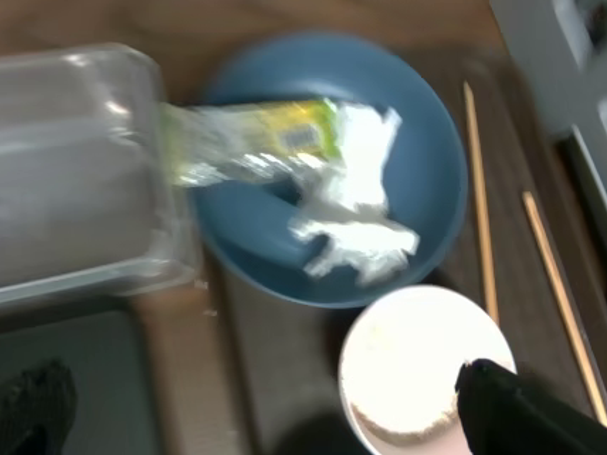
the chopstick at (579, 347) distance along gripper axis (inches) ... 8.2
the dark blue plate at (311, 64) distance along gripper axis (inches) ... 11.8
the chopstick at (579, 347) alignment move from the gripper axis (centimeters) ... right 24.7, down 17.7
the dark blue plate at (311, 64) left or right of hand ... right
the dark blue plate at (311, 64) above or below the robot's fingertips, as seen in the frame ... above
